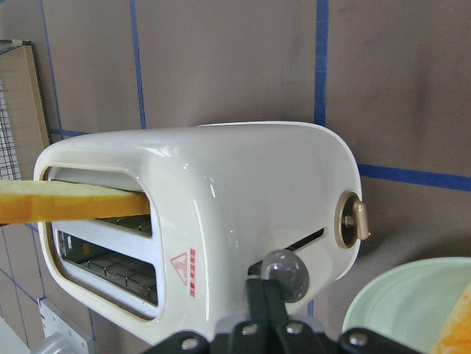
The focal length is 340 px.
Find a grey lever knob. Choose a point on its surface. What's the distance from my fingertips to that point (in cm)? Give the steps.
Where the fingertips would meet: at (262, 302), depth ~ 16.0 cm
Grey lever knob: at (284, 272), depth ~ 15.1 cm
Forward = object depth - fingertip depth = 15.1 - 16.0 = -0.9 cm
Right of the fingertips ~ 0.9 cm
Down from the fingertips ~ -1.7 cm
Total distance = sqrt(forward**2 + right**2 + down**2) = sqrt((-0.9)**2 + 0.9**2 + (-1.7)**2) = 2.1 cm
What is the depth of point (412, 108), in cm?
23.9
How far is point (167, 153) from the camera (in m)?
0.169
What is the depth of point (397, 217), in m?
0.262
